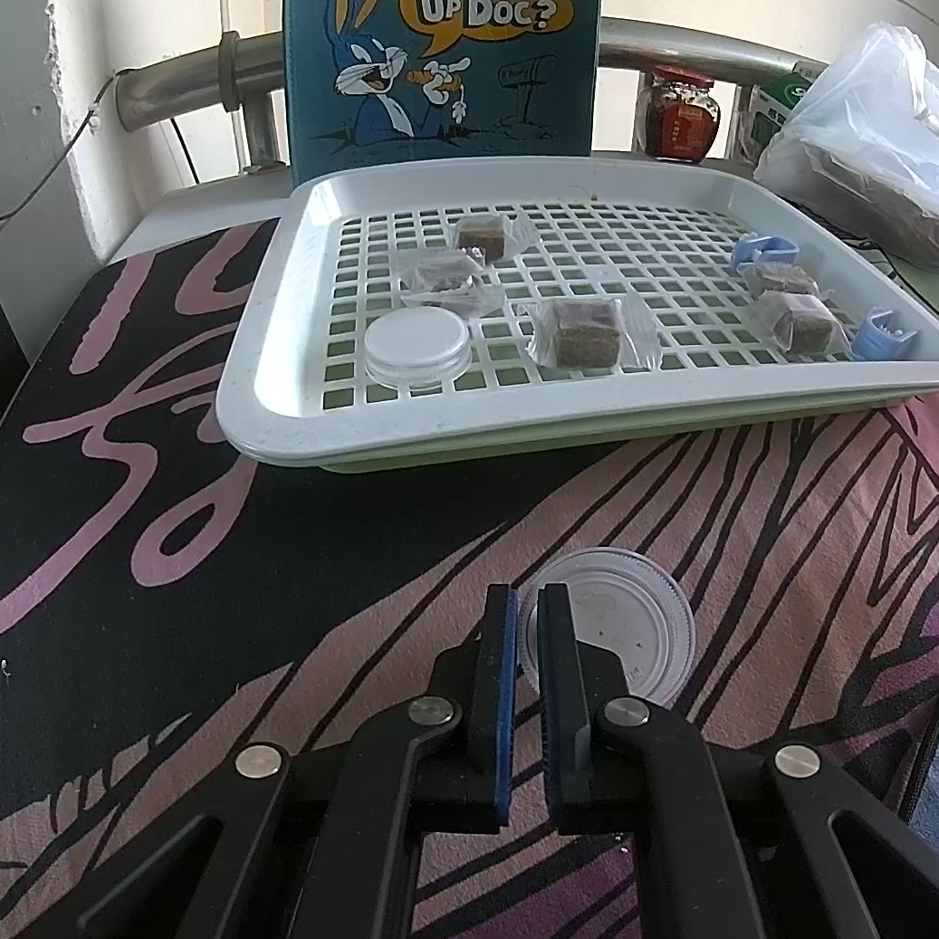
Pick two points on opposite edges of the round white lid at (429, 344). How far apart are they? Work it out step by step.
True size ≈ 3.8 cm
Endpoints: (364, 351), (470, 341)
Apparent size = √((470 - 364)² + (351 - 341)²) = 106 px
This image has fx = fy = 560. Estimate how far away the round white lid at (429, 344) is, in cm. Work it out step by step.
Depth = focal length · true size / apparent size = 560 · 3.8 / 106 = 20.1 cm
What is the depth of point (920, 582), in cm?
15.4
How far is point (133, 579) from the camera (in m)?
0.141
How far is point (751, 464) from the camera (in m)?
0.191
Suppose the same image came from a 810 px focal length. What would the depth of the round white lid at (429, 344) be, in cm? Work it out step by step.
Depth = focal length · true size / apparent size = 810 · 3.8 / 106 = 29.0 cm
